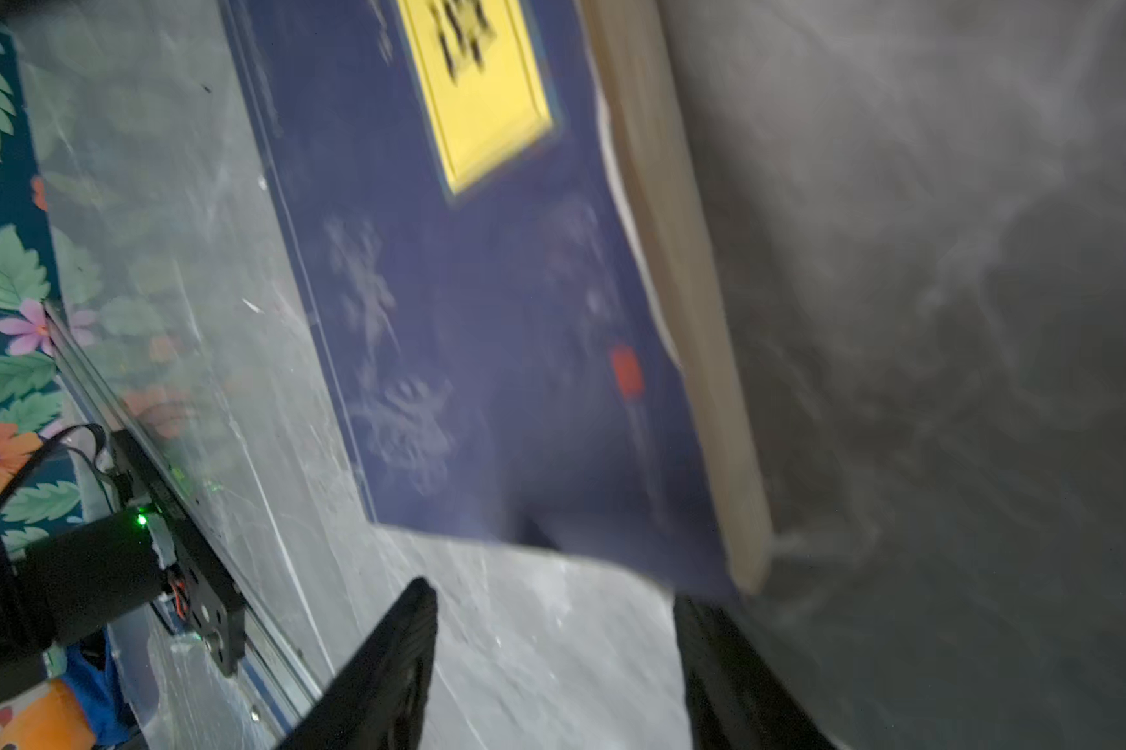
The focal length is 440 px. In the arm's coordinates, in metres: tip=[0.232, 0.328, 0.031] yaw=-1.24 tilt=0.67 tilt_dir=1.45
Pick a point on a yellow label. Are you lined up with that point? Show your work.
Yellow label: pixel (472, 50)
Where the gripper would land if lowered straight down: (584, 555)
Gap right in the picture ≈ -0.015 m
Gap up in the picture ≈ 0.102 m
Picture right, in the arm's axes = (cos(yaw), sin(yaw)) = (cos(-1.24), sin(-1.24)) = (0.325, -0.946)
Picture up, in the arm's axes = (-sin(yaw), cos(yaw)) = (0.946, 0.325)
Move = gap right × picture right + gap up × picture up = -0.015 × (0.325, -0.946) + 0.102 × (0.946, 0.325) = (0.092, 0.047) m
New position = tip + move = (0.232, 0.328) + (0.092, 0.047) = (0.324, 0.375) m
Distance to move = √(0.092² + 0.047²) = 0.103 m
Lined up (within 0.02 m)? 0.103 ≥ 0.02, so no
